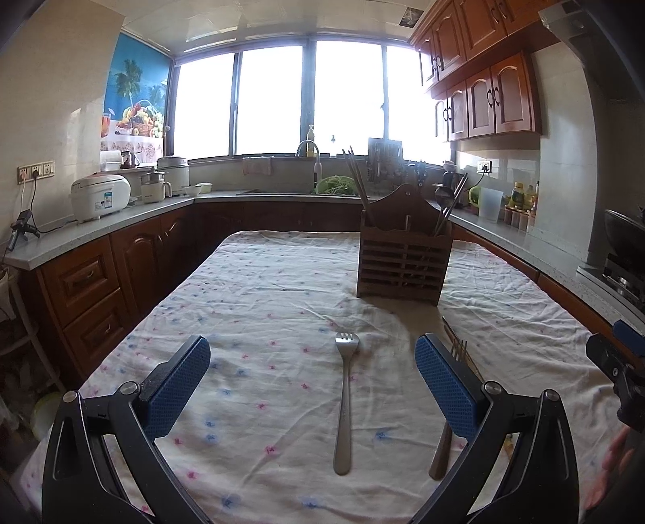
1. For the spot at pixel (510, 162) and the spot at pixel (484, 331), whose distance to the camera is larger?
the spot at pixel (510, 162)
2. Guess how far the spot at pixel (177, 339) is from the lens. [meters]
about 0.272 m
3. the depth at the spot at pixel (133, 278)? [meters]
about 0.912 m
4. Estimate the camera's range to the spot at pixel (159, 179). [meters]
about 1.278 m
